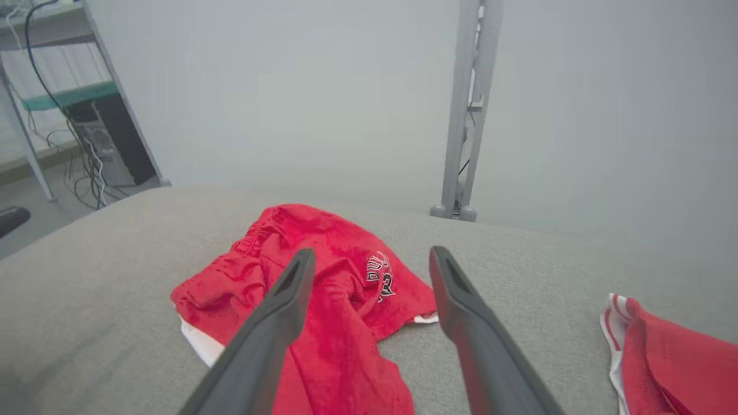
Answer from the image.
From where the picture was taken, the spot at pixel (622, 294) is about 11.9 inches away.
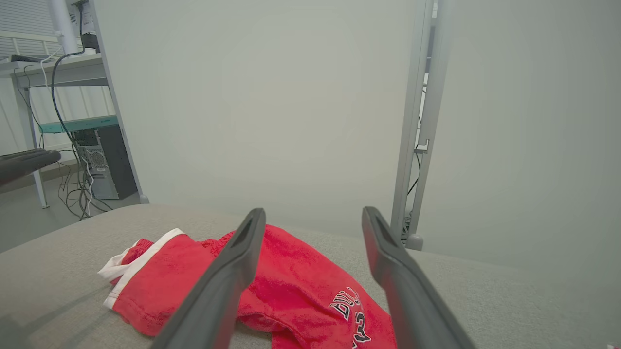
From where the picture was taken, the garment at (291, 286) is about 9.7 inches away.
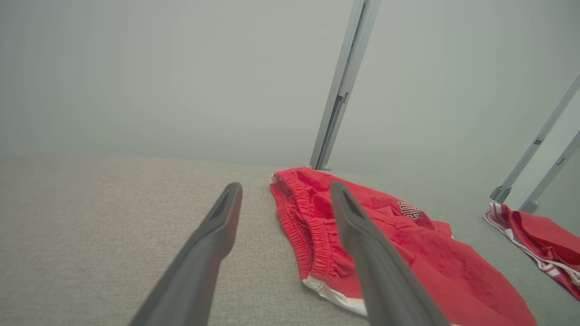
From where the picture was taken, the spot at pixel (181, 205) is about 11.3 inches away.
